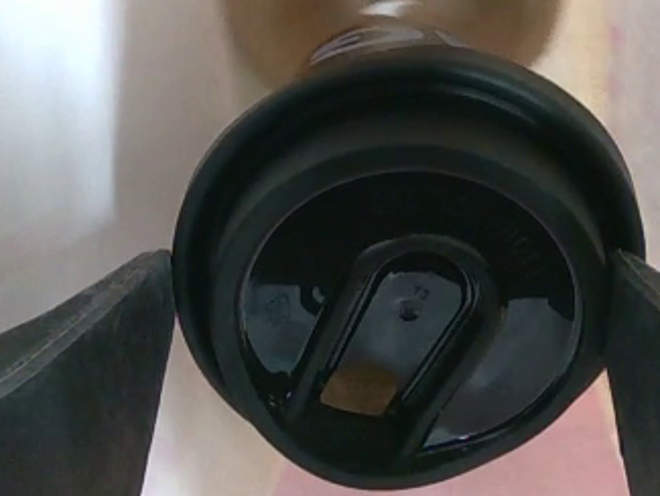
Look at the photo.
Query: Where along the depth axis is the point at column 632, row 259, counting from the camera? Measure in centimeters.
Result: 13.5 cm
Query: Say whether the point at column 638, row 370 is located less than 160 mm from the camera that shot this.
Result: Yep
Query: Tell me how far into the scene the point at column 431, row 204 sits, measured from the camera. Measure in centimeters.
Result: 12.3 cm
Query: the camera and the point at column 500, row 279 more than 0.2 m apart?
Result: Nope
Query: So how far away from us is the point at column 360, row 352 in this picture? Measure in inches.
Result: 5.6 in
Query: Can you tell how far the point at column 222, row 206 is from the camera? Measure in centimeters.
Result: 13.2 cm
